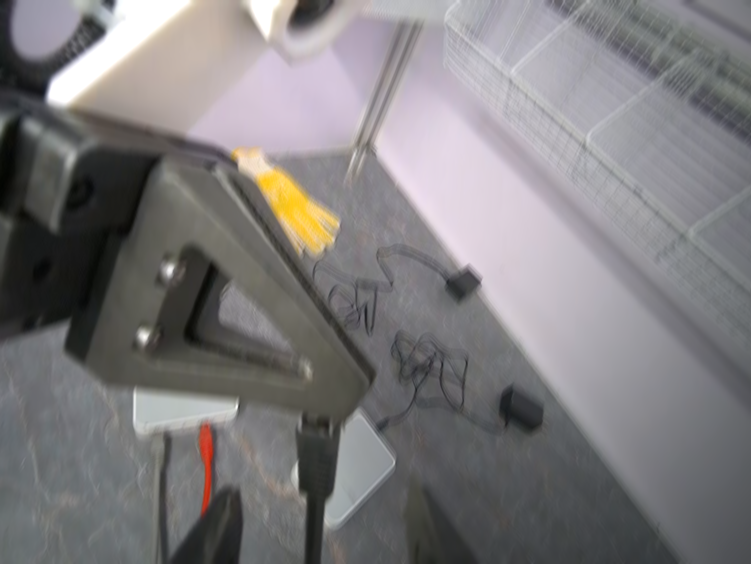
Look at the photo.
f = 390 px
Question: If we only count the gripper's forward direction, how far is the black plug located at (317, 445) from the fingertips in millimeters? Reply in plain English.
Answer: Ignoring sideways offset, the black plug located at (317, 445) is ahead of the fingertips along the gripper's pointing direction by 26 millimeters.

